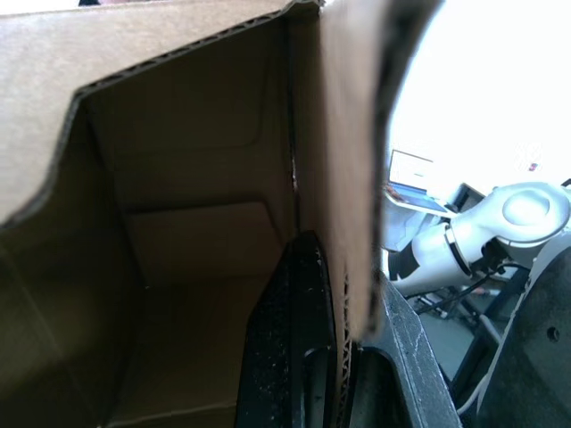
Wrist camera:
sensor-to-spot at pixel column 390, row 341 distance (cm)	6
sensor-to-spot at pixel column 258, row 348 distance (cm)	6
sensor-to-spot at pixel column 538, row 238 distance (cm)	31
